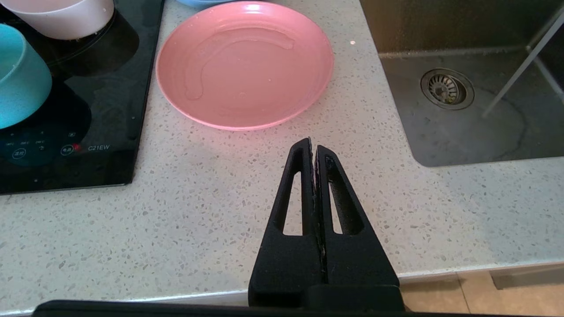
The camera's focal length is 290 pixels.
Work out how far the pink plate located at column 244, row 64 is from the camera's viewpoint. 36.6 centimetres
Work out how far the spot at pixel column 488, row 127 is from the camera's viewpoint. 59.1 centimetres
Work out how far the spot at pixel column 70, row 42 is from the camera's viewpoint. 37.9 centimetres
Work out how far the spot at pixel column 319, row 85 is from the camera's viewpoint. 32.2 centimetres
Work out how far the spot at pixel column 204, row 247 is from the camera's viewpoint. 26.1 centimetres
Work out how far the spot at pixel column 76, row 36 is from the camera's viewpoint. 37.8 centimetres
